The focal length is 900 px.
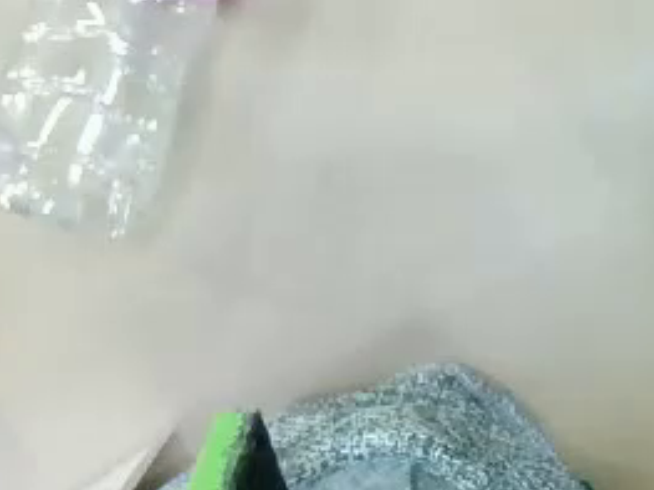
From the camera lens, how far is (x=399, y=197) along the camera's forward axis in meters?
0.256

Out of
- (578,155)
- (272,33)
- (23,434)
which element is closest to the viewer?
(578,155)

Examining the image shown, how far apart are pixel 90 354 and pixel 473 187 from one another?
0.135 metres

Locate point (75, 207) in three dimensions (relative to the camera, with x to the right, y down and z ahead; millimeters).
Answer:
(-75, -10, 262)

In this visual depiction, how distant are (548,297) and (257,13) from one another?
122 millimetres

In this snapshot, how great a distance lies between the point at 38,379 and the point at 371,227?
0.418ft

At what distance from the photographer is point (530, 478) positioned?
0.645 feet

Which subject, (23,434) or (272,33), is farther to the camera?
(23,434)

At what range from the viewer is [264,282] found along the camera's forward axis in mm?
269

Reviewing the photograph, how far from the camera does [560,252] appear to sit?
0.242 metres

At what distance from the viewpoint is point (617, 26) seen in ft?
0.776

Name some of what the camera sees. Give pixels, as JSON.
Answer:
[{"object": "Bottle basket", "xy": [428, 414]}]

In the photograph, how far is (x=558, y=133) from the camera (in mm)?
242

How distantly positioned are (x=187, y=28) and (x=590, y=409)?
0.159m

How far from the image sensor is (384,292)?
25.8 cm

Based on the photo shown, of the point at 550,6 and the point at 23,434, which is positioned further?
the point at 23,434

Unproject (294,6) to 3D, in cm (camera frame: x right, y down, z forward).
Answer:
(-1.1, -7.2, 26.6)

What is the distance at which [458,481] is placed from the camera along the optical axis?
0.575ft
